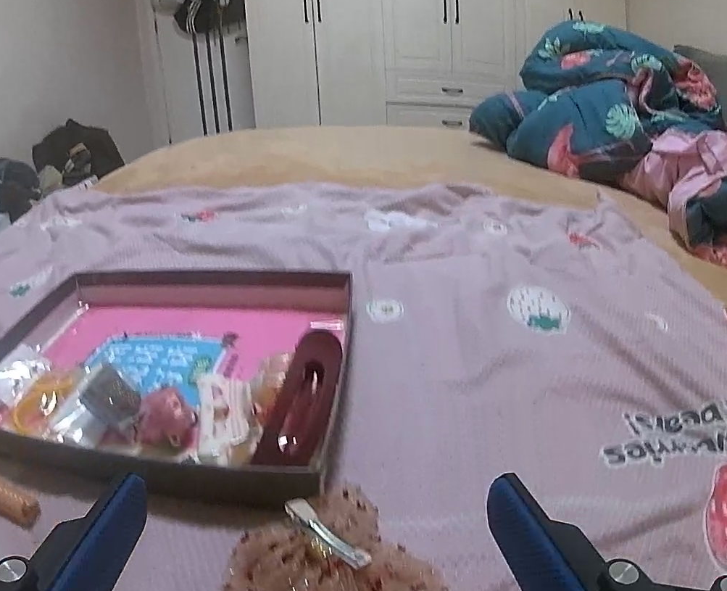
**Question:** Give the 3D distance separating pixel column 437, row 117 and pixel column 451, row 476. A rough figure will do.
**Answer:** approximately 263 centimeters

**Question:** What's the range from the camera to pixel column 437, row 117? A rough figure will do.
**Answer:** approximately 255 centimeters

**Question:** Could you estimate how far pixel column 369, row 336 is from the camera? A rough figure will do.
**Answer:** approximately 37 centimeters

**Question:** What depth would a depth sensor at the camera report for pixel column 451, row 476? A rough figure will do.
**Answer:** approximately 24 centimeters

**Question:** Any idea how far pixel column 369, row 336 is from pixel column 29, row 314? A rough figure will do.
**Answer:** approximately 32 centimeters

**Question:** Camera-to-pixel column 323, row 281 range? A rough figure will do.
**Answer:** approximately 40 centimeters

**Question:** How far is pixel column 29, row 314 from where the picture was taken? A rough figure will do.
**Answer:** approximately 34 centimeters

